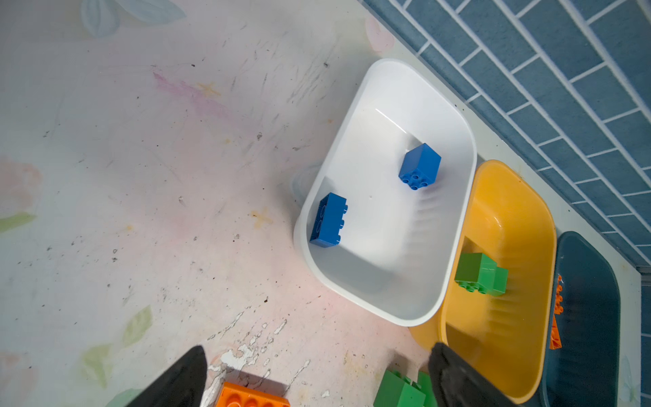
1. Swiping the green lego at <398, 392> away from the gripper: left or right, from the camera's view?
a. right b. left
a
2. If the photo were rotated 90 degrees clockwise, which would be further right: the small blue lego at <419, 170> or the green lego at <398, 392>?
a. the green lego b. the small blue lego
b
